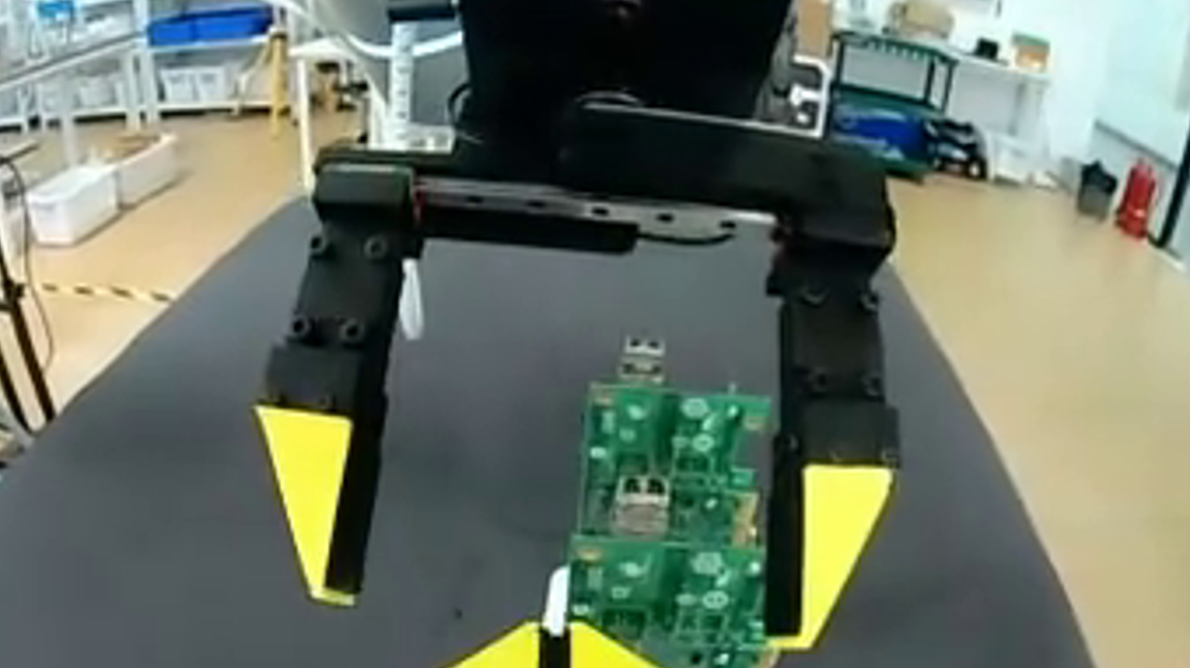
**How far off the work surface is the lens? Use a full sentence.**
The camera is 29.2 centimeters above the work surface.

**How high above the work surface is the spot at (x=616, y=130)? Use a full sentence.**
Measured up from the work surface, the spot at (x=616, y=130) is at 25.0 centimeters.

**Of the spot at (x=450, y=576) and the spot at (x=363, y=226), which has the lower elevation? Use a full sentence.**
Of the spot at (x=450, y=576) and the spot at (x=363, y=226), the spot at (x=450, y=576) is lower.

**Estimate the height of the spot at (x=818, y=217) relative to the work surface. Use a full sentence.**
The spot at (x=818, y=217) is 23.8 centimeters above the work surface.

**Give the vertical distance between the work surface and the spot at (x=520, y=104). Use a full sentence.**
The spot at (x=520, y=104) is 25.4 centimeters above the work surface.

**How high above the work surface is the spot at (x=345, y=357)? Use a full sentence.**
Measured up from the work surface, the spot at (x=345, y=357) is at 21.4 centimeters.

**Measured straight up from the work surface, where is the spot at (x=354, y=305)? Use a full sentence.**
Measured up from the work surface, the spot at (x=354, y=305) is at 21.9 centimeters.

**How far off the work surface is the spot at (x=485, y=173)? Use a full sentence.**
Measured up from the work surface, the spot at (x=485, y=173) is at 23.8 centimeters.

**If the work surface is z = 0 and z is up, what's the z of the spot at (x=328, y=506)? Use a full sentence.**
Measured up from the work surface, the spot at (x=328, y=506) is at 19.6 centimeters.

